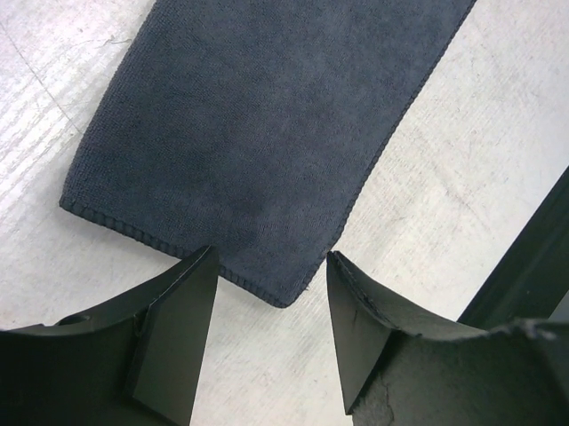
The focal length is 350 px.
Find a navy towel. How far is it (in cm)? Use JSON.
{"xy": [247, 115], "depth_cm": 18.0}
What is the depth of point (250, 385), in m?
0.23
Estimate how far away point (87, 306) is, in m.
0.17
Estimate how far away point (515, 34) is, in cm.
25.0
